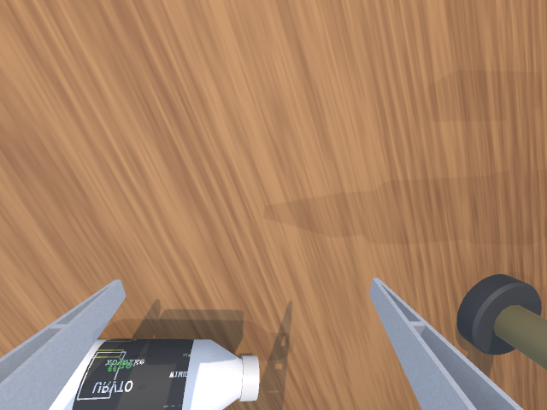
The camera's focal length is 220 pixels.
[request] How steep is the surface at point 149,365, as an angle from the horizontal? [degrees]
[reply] 67
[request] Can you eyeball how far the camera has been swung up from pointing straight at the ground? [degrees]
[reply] 16
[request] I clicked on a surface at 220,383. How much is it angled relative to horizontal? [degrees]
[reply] 47
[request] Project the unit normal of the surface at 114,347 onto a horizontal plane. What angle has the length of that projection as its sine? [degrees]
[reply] 81
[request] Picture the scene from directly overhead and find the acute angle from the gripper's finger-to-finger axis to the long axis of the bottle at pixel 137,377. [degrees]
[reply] 9
